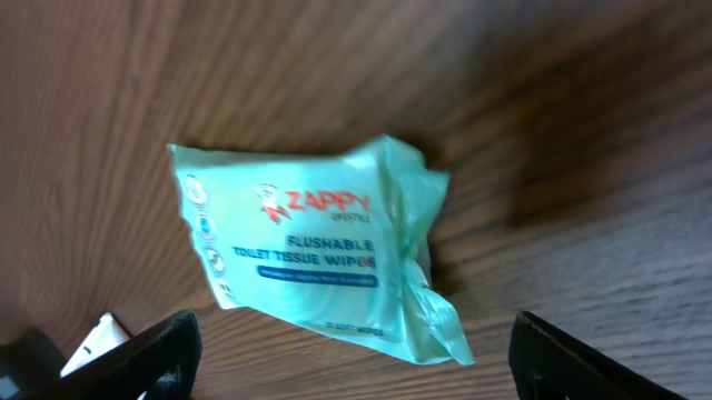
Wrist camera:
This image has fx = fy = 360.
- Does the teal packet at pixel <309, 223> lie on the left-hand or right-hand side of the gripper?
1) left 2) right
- 1
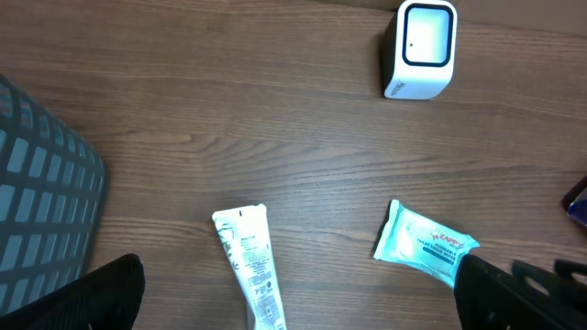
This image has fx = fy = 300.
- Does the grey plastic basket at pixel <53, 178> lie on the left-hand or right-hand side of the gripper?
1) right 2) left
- 2
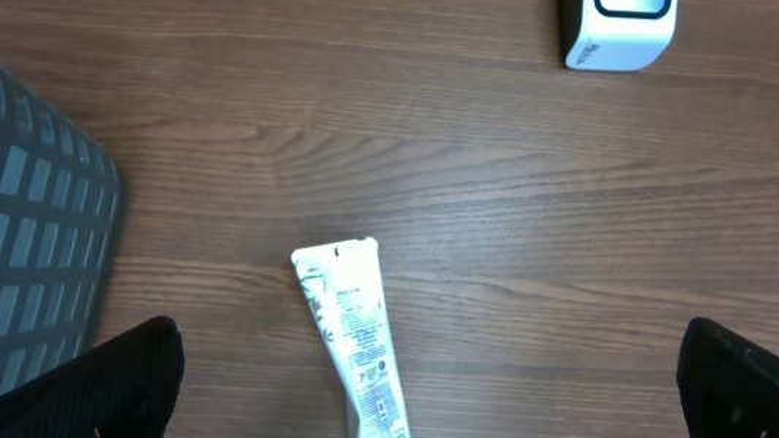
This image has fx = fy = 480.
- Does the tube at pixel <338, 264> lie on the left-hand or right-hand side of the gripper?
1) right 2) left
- 2
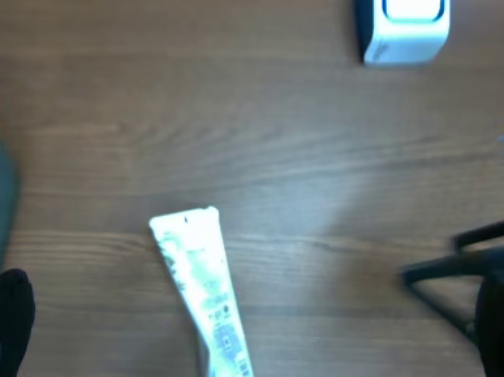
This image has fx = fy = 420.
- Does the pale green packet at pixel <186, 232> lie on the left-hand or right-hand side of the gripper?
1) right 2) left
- 2
